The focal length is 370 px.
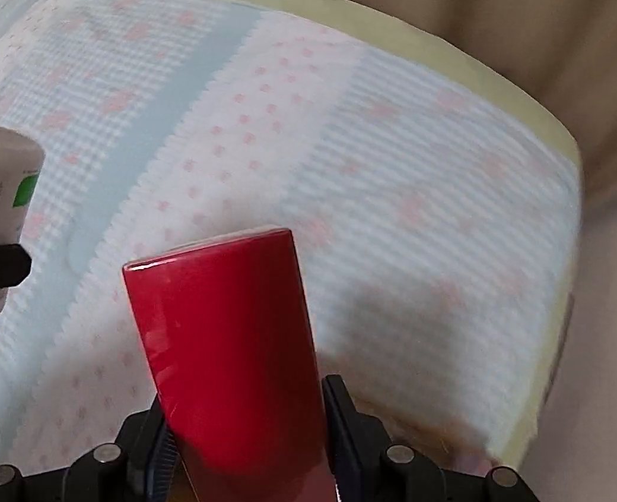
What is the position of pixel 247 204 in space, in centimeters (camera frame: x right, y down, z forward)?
(-6.9, -5.4, 41.3)

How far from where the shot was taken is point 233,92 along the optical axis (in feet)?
1.492

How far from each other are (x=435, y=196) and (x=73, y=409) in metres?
0.508

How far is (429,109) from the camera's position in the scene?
0.464m

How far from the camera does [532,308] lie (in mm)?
399

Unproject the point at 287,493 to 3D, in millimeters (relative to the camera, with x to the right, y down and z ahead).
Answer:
(-4, 68, 86)

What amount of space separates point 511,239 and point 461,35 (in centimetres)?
41.2

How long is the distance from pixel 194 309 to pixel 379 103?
45.4 cm

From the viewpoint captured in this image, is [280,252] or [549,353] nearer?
[280,252]

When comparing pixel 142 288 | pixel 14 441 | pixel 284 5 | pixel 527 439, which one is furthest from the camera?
pixel 284 5

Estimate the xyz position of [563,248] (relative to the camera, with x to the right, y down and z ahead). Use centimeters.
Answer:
(36.4, -1.4, 42.5)

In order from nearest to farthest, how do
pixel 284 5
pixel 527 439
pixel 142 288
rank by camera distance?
pixel 142 288, pixel 527 439, pixel 284 5

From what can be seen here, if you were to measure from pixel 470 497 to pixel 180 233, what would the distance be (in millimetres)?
392

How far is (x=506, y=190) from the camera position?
441mm

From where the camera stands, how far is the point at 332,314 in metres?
0.386

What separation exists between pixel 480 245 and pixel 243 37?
0.440m

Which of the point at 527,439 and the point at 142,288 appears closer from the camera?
the point at 142,288

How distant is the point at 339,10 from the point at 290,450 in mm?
630

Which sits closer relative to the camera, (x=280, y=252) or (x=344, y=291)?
(x=280, y=252)

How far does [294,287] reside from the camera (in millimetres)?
84

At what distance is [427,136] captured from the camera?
45.2 cm

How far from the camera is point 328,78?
468 millimetres

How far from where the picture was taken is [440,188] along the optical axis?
43.4cm
